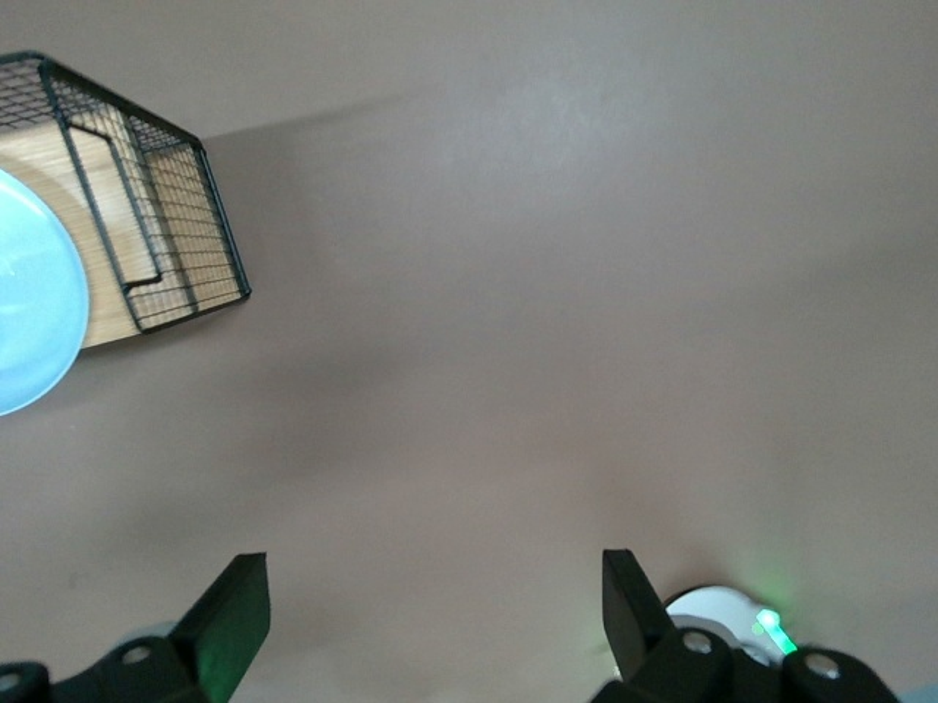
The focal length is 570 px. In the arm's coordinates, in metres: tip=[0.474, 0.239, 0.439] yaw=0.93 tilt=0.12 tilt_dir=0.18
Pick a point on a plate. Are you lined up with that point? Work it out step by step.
Plate: at (44, 286)
Spot straight below the gripper: (421, 328)
Offset right in the picture ~ -0.263 m
Offset up in the picture ~ 0.063 m
Picture right, in the arm's axes = (cos(yaw), sin(yaw)) = (cos(0.93), sin(0.93)) = (0.598, 0.802)
Picture up, in the arm's axes = (-sin(yaw), cos(yaw)) = (-0.802, 0.598)
Move = offset right * picture right + offset up * picture up = -0.263 * (0.598, 0.802) + 0.063 * (-0.802, 0.598) = (-0.208, -0.173) m
New position = tip + move = (0.474, 0.239) + (-0.208, -0.173) = (0.266, 0.066) m
Length of the move = sqrt((-0.208)**2 + (-0.173)**2) = 0.271 m
Lined up (within 0.02 m)? 0.271 >= 0.02, so no
